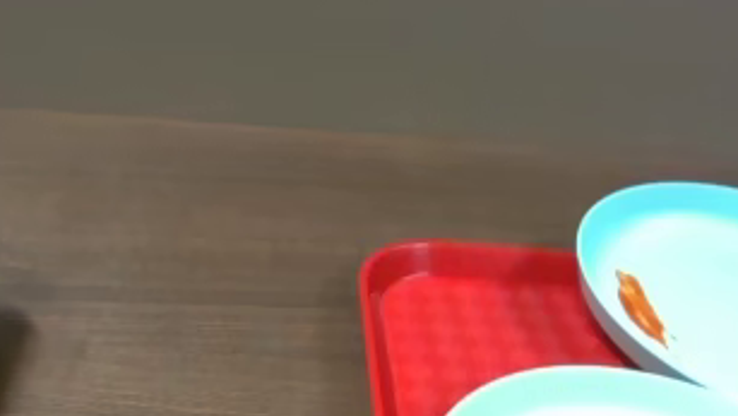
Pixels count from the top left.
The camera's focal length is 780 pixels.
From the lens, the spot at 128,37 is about 562 mm away.
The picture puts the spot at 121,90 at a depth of 579 mm.
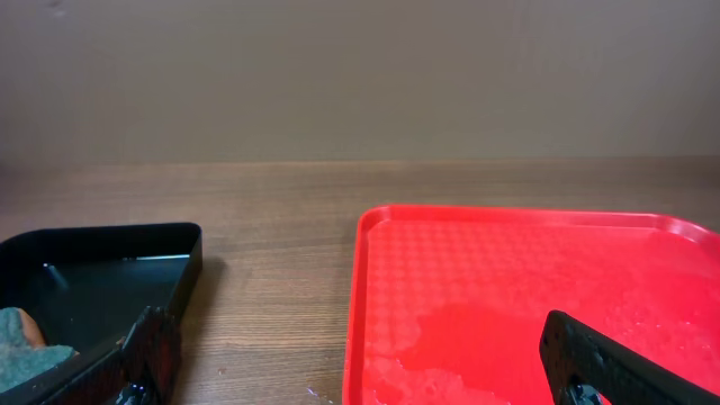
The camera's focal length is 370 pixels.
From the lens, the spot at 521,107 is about 592 mm away.
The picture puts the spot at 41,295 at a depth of 334 mm.
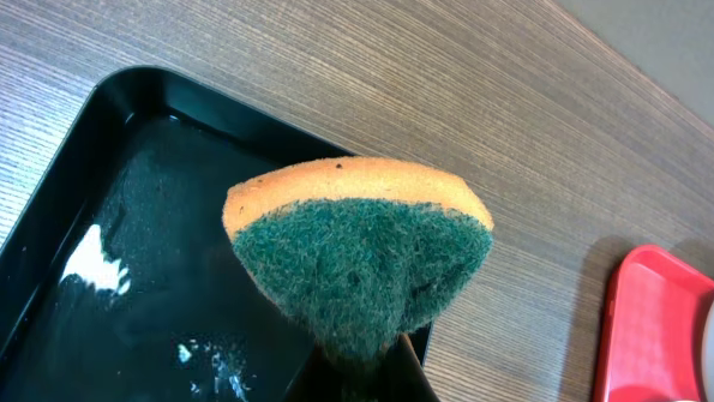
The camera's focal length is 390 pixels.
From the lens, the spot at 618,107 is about 364 mm away.
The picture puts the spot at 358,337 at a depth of 76 mm.
